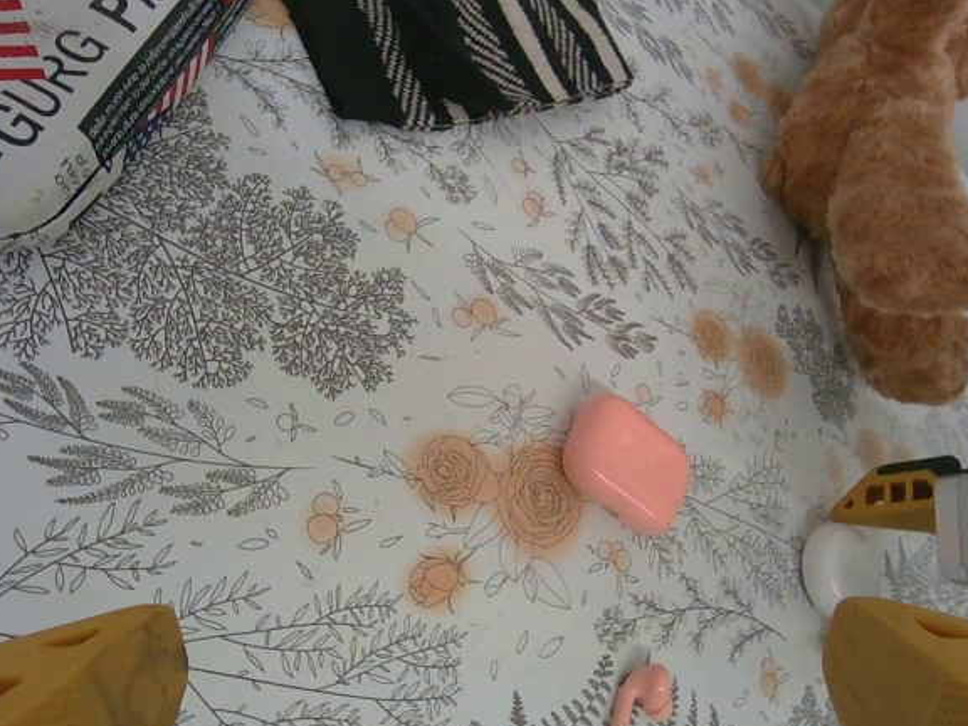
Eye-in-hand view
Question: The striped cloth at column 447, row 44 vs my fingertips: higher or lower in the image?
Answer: higher

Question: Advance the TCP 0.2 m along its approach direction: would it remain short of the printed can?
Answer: no

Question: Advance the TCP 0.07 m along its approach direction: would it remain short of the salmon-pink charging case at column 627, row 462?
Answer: yes

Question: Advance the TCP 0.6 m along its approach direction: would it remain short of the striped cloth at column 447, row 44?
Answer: no

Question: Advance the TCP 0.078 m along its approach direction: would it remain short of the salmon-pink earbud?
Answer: yes

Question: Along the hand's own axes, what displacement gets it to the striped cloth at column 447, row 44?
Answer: left by 0.023 m, then up by 0.084 m, then forward by 0.242 m

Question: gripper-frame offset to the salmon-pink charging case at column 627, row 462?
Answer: right by 0.052 m, then down by 0.070 m, then forward by 0.160 m

